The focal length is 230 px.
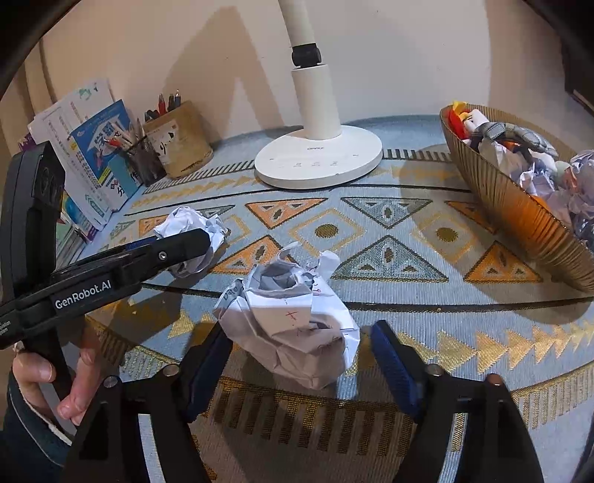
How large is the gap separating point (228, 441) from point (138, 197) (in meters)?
0.444

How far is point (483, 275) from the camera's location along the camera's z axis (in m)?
0.126

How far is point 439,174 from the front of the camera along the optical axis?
20.3 centimetres

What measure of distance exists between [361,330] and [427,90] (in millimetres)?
344

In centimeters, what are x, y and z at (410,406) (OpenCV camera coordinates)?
(4.0, 5.3, 6.2)

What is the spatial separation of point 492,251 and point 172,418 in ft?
0.719

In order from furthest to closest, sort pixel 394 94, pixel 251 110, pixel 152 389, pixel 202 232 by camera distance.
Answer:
pixel 251 110
pixel 394 94
pixel 202 232
pixel 152 389

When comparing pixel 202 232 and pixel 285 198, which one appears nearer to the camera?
pixel 202 232

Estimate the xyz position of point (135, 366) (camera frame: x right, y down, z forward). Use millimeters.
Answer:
(-136, 89, 138)

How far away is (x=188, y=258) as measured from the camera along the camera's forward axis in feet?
0.490

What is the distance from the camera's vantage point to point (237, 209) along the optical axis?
232 millimetres

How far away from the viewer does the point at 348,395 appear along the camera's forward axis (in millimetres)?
107

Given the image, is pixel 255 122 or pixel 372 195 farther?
pixel 255 122

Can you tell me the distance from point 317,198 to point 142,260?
162mm

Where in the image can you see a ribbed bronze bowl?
(520,212)

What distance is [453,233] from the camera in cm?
15.5

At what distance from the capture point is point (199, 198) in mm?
273

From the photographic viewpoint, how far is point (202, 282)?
17.8 cm
